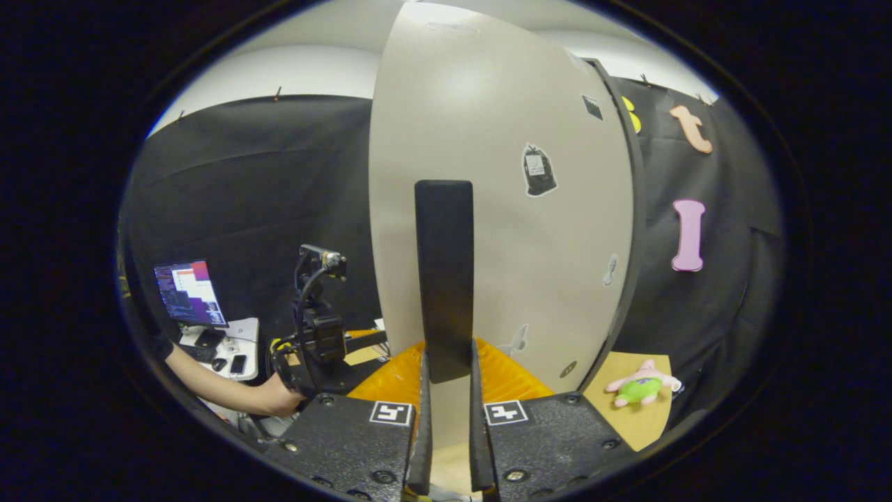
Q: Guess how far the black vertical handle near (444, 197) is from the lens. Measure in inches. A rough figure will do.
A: Maybe 4 inches.
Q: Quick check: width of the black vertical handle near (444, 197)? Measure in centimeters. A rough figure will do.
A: The black vertical handle near (444, 197): about 3 centimeters.
